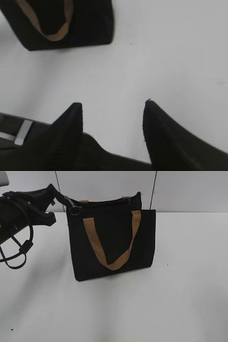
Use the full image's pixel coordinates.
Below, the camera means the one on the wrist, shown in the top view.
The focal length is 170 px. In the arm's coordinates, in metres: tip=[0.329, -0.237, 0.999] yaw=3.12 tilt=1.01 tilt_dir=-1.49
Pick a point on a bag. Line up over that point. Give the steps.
Bag: at (89, 21)
Going straight down, the gripper lands at: (131, 164)
Offset right in the image ≈ -0.073 m
Offset up in the image ≈ 0.295 m
Image right, in the arm's axes = (cos(yaw), sin(yaw)) = (cos(3.12), sin(3.12)) = (-1.000, 0.022)
Image up, in the arm's axes = (-sin(yaw), cos(yaw)) = (-0.022, -1.000)
Move = offset right × image right + offset up × image up = -0.073 × (-1.000, 0.022) + 0.295 × (-0.022, -1.000) = (0.067, -0.297) m
Goal = tip + move = (0.329, -0.237) + (0.067, -0.297) = (0.396, -0.534) m
Distance to move = √(0.067² + (-0.297)²) = 0.304 m
Lined up before moving (within 0.02 m)? 0.304 ≥ 0.02, so no
